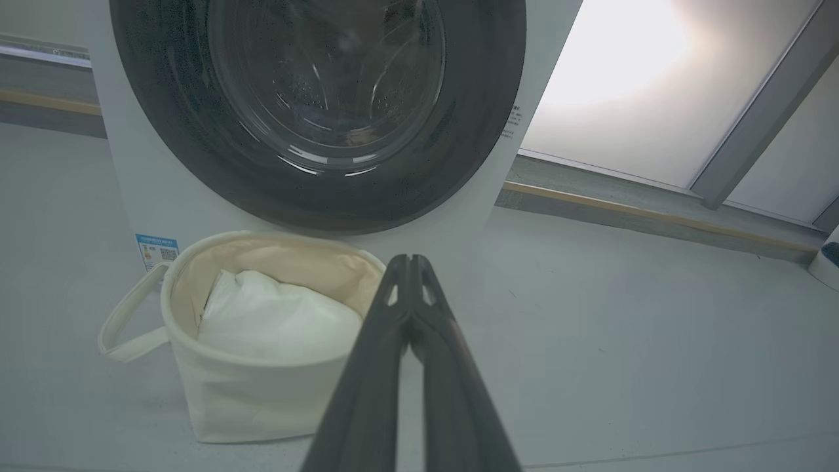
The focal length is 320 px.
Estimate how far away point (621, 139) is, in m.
1.589
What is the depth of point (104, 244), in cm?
69.8
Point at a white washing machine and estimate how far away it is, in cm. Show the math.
Location: (316, 117)
Edges: (110, 143), (520, 143)
Span in pixels = 520 - 110 = 410 px
Real span ≈ 60.1 cm
Distance from the camera = focal length · real span / span in pixels = 320 · 60.1 / 410 = 46.9 cm
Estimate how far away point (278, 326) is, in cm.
52.4
